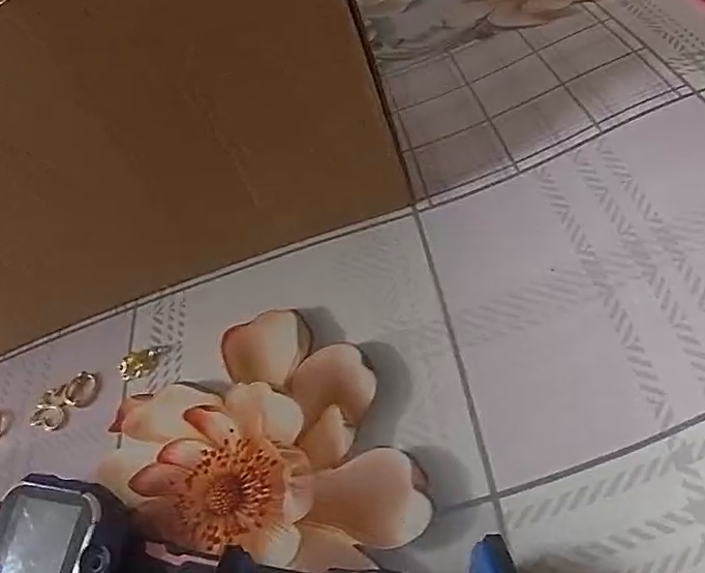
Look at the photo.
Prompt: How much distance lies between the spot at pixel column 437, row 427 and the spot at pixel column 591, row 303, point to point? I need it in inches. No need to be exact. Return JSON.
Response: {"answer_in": 2}

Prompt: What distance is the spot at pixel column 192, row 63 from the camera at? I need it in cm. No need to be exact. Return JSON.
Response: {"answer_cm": 16}

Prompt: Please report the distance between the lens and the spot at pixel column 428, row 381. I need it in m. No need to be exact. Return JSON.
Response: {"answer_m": 0.16}

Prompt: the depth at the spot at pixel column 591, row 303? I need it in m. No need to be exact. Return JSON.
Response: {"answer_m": 0.15}

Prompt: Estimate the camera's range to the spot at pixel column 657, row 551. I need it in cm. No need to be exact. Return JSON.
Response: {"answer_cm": 11}

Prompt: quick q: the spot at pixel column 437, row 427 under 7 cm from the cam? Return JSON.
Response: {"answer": false}

